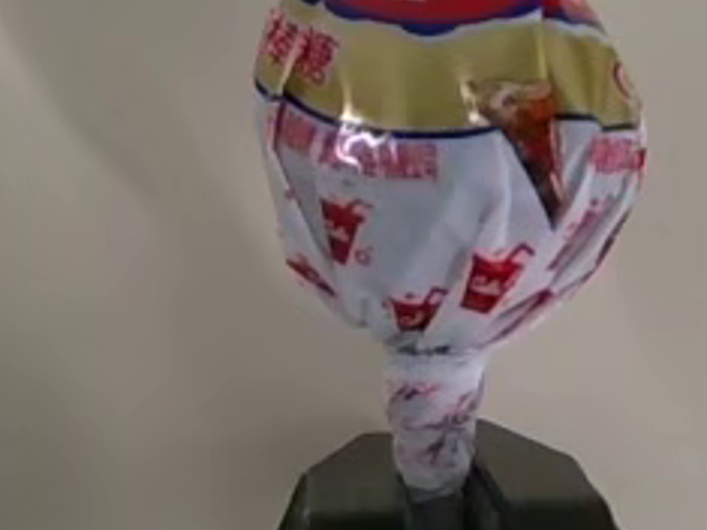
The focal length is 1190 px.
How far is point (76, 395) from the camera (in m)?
0.108
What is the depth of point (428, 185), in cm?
7.2
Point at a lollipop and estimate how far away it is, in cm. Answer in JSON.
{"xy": [452, 179], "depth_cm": 7.2}
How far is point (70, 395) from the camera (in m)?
0.108
